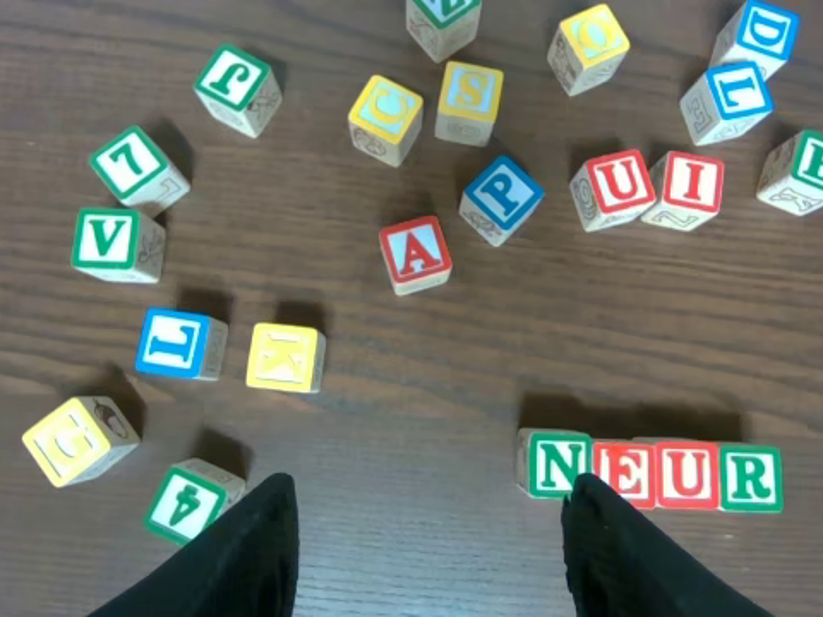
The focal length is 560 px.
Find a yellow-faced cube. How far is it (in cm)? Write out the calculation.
Pixel: (283, 357)
Edge pixels: (282, 391), (290, 327)
Size in the image = √((290 - 282)² + (391 - 327)²) = 64 px
Real size ≈ 3.0 cm
Depth = focal length × real size / size in the image = 560 × 3.0 / 64 = 26.2 cm
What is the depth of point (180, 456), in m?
0.282
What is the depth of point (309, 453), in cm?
28.4
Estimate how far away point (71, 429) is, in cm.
25.3
